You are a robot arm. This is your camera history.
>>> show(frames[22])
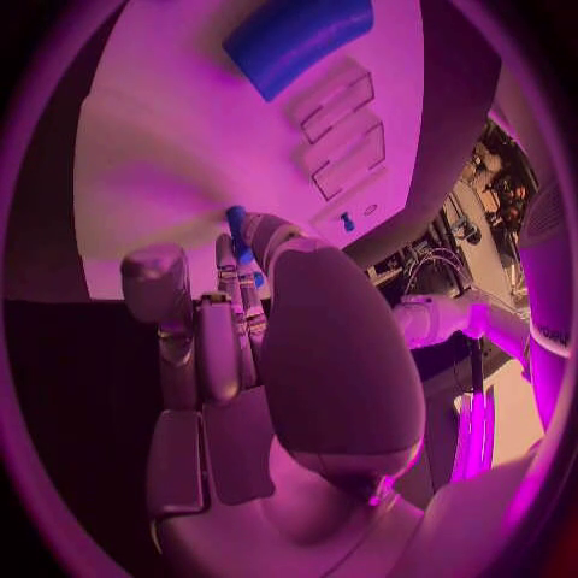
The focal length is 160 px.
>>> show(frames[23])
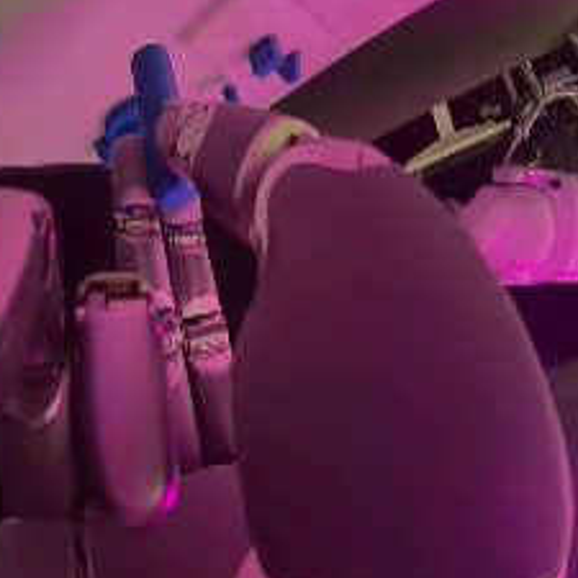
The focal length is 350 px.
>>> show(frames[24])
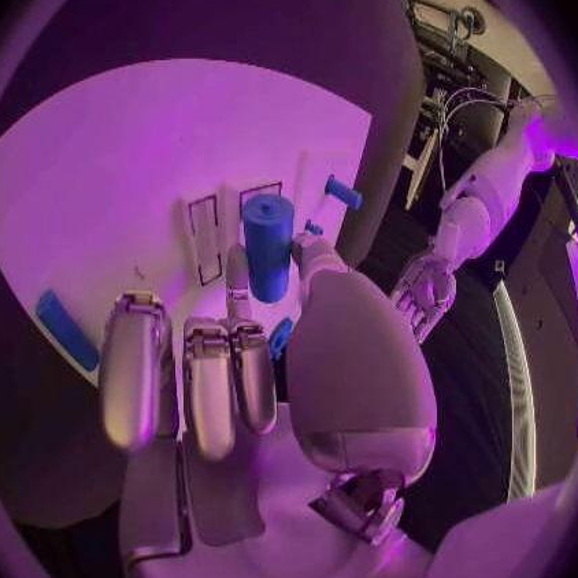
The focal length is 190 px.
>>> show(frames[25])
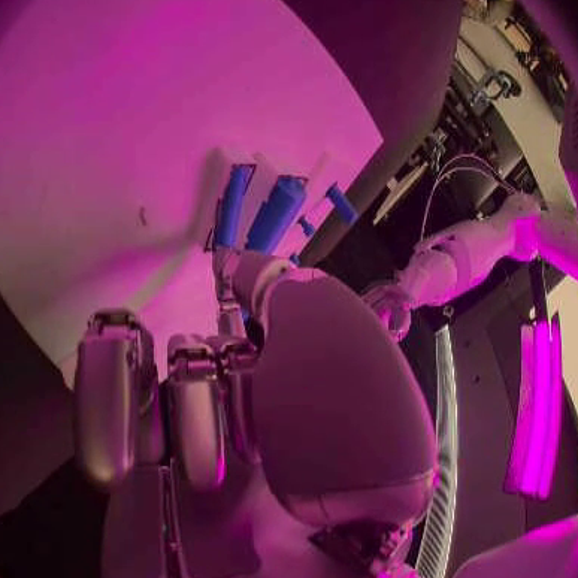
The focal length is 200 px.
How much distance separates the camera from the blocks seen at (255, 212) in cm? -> Around 14.1 centimetres
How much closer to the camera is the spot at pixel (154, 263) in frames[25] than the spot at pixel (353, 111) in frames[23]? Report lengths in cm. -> 38.9 centimetres
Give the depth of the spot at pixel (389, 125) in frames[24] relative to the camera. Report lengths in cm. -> Around 29.9 centimetres
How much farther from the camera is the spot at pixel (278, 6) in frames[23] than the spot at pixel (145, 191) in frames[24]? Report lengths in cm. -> 11.9 centimetres
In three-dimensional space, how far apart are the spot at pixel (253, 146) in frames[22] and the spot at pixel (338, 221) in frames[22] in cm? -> Around 15.9 centimetres
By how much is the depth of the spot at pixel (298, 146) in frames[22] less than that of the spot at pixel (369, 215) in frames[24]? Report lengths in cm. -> 36.5 centimetres
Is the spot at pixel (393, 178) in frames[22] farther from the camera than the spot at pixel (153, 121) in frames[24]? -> Yes
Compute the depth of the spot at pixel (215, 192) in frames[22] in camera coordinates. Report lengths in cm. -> Around 11.5 centimetres
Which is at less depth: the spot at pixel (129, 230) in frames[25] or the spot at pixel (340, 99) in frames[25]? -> The spot at pixel (129, 230) in frames[25]
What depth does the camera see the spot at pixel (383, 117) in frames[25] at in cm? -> Around 20.9 centimetres
